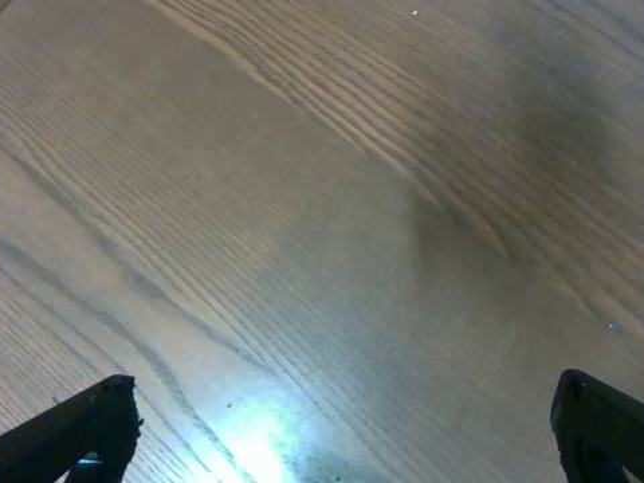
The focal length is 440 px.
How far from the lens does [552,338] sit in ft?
1.04

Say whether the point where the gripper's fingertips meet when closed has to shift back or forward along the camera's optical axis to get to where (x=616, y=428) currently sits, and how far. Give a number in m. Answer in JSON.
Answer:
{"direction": "back", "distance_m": 0.023}

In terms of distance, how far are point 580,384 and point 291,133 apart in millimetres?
321

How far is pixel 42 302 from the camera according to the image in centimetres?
37.2

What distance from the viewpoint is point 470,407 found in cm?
31.4

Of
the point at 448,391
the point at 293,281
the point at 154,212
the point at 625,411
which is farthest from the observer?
the point at 154,212

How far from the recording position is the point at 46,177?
0.39 metres

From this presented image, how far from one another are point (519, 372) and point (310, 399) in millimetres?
157

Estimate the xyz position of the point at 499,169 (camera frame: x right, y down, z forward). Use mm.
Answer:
(143, -58, 344)

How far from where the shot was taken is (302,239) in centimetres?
35.3

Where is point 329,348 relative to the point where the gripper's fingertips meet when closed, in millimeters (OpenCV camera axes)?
(4, 48, 240)

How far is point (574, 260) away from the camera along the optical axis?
32.4 cm

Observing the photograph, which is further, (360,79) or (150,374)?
(360,79)

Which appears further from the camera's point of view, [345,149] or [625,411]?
[345,149]

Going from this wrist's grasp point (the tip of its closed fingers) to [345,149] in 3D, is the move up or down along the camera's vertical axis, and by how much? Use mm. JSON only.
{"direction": "up", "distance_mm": 110}

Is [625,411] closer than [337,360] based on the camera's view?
Yes

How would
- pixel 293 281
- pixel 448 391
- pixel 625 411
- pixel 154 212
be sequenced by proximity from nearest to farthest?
pixel 625 411 < pixel 448 391 < pixel 293 281 < pixel 154 212

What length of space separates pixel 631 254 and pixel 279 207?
27.4cm

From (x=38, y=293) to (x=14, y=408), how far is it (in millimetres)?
94

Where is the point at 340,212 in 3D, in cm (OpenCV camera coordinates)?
(1.5, -2.3, 35.4)

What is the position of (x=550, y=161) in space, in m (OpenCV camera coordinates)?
(0.182, -0.064, 0.340)

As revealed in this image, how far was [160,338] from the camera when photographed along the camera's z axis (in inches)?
13.88

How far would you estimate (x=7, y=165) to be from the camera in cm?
40.1

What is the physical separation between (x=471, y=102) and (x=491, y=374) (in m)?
0.22

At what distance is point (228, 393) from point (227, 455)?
0.148 ft

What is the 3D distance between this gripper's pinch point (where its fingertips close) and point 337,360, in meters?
0.24

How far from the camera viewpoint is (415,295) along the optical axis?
0.33 meters
